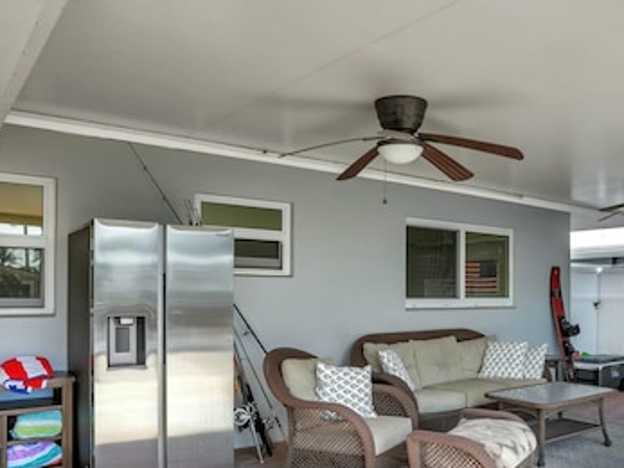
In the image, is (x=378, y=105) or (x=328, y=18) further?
(x=378, y=105)

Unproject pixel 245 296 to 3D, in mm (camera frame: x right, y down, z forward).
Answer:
(-578, 556, 5568)

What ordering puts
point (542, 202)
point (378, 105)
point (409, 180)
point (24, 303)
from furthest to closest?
1. point (542, 202)
2. point (409, 180)
3. point (24, 303)
4. point (378, 105)

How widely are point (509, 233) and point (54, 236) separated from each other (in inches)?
223

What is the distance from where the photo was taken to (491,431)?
4068 millimetres

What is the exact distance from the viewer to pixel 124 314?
4.13 m

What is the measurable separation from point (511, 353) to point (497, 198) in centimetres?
212

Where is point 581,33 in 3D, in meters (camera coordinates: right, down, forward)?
(1.26, -0.93, 2.89)

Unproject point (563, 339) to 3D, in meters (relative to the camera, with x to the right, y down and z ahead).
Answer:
(3.55, 1.48, 8.52)

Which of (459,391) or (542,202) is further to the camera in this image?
(542,202)

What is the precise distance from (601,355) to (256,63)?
8416mm

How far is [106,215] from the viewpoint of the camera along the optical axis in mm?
5029

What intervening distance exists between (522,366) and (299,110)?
12.4 ft

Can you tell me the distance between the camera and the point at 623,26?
2802mm

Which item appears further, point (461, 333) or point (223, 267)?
point (461, 333)

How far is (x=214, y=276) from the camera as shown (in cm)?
445

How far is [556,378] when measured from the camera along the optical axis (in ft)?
23.9

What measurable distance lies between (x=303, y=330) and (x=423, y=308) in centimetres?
174

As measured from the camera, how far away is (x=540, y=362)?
6.32m

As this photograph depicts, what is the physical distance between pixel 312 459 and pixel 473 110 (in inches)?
106

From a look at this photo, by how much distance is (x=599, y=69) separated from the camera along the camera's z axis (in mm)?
3354

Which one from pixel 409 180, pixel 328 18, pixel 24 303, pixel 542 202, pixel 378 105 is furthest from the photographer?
pixel 542 202

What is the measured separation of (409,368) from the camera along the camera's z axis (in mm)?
6045
